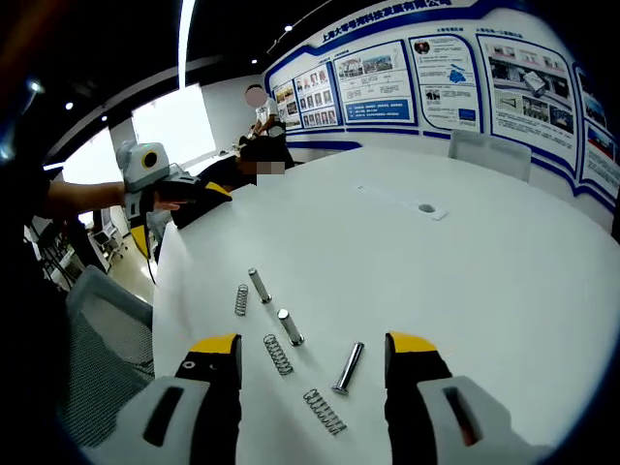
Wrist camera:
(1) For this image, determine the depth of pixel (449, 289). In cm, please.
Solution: 22.8
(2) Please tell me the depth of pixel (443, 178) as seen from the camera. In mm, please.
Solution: 549
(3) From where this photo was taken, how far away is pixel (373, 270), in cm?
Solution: 29.2
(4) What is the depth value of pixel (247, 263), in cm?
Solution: 36.7
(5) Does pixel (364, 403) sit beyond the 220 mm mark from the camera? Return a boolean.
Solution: False
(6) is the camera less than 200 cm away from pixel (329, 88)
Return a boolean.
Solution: False
